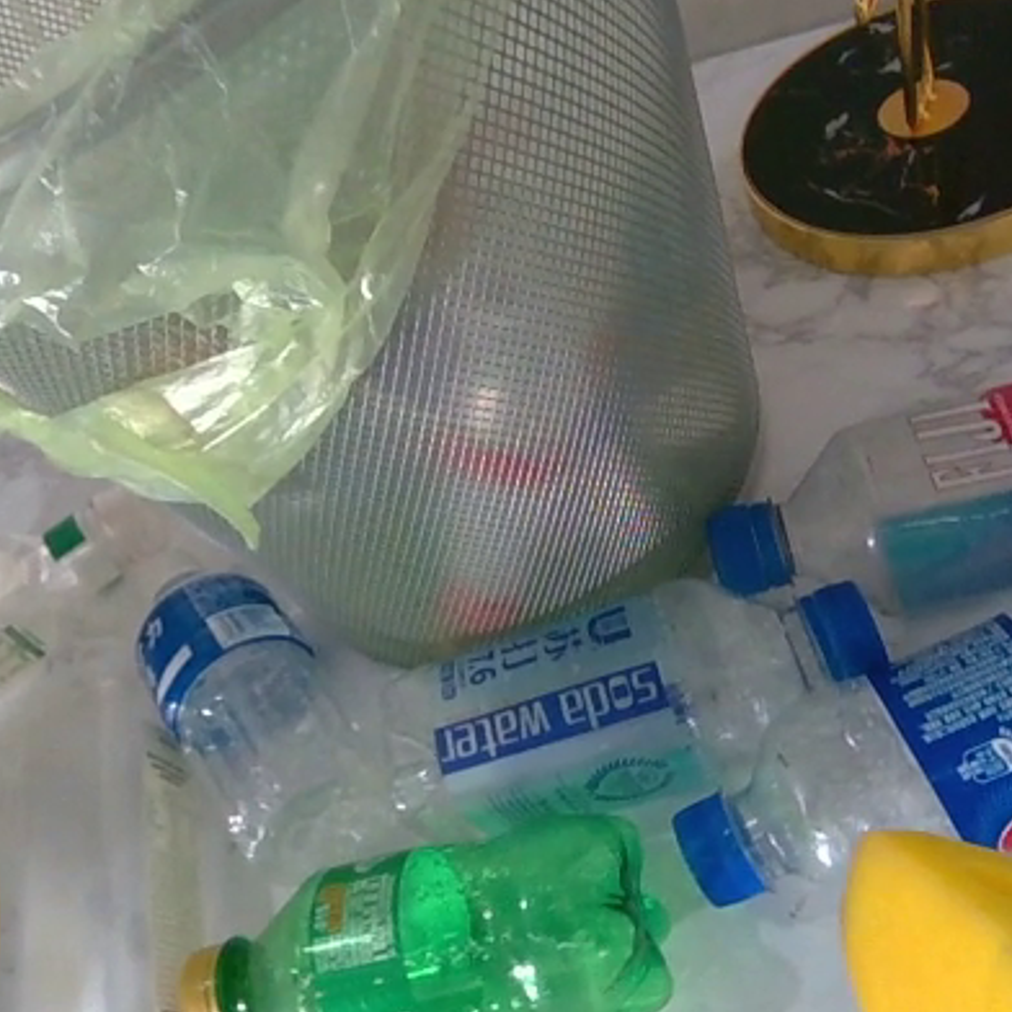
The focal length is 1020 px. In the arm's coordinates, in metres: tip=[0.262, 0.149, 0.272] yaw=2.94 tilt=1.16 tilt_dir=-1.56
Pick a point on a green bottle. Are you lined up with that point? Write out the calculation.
Green bottle: at (440, 943)
Spot straight below the gripper: below the image
Error right in the image ≈ -0.090 m
Error up in the image ≈ 0.052 m
Image right, in the arm's axes = (cos(yaw), sin(yaw)) = (cos(2.94), sin(2.94)) = (-0.980, 0.200)
Image up, in the arm's axes = (-sin(yaw), cos(yaw)) = (-0.200, -0.980)
Move = error right * image right + error up * image up = -0.090 * (-0.980, 0.200) + 0.052 * (-0.200, -0.980) = (0.078, -0.069) m
Goal = tip + move = (0.262, 0.149) + (0.078, -0.069) = (0.340, 0.080) m
Length of the move = sqrt(0.078^2 + (-0.069)^2) = 0.104 m
Lined up (within 0.02 m)? 0.104 >= 0.02, so no
